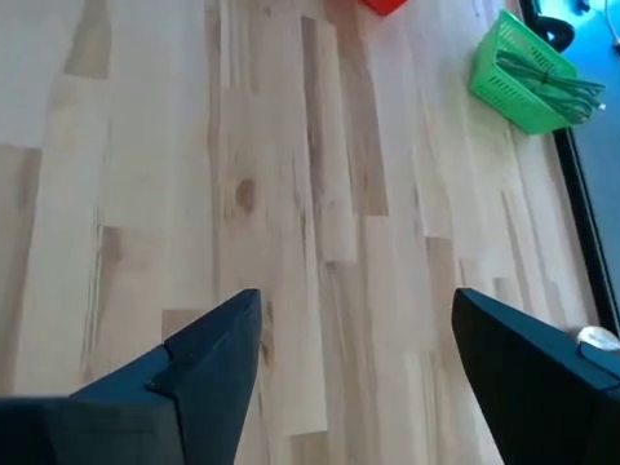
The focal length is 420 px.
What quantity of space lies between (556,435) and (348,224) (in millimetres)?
353

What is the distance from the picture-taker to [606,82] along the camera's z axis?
2.511 m

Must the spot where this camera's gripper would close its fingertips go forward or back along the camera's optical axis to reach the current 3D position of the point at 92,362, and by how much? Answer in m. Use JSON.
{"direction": "forward", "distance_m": 0.188}

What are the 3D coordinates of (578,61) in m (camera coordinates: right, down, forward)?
(1.614, -1.031, 2.437)

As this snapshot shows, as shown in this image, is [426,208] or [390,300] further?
[426,208]

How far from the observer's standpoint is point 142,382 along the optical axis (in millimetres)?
61

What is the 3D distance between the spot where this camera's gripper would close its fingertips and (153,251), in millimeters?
264

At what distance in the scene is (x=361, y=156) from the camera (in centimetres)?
44.7

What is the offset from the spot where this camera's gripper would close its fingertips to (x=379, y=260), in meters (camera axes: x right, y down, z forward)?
(0.056, 0.009, 0.312)

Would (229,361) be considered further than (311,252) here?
No

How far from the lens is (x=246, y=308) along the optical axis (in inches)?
3.59

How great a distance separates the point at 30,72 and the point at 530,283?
21.78 inches

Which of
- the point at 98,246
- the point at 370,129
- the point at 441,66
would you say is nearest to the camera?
the point at 98,246

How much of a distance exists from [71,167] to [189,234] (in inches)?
3.96

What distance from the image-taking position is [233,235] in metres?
0.364

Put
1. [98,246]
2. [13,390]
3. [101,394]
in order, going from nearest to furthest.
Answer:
[101,394]
[13,390]
[98,246]

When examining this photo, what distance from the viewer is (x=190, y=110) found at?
0.379m

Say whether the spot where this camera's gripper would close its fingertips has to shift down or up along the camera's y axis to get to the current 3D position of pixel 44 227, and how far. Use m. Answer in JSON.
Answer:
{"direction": "up", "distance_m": 0.022}

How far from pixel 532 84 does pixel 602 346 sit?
0.357m

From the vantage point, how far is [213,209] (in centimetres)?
36.3

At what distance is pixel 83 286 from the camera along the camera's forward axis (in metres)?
0.307

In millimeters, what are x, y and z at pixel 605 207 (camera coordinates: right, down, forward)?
(1551, -133, 2122)

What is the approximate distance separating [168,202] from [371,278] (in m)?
0.201

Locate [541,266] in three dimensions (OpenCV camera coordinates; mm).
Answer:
(298, 44, 523)

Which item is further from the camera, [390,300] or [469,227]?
[469,227]

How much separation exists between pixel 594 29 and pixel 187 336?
3.459 meters

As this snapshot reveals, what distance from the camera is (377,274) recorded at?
41.6cm
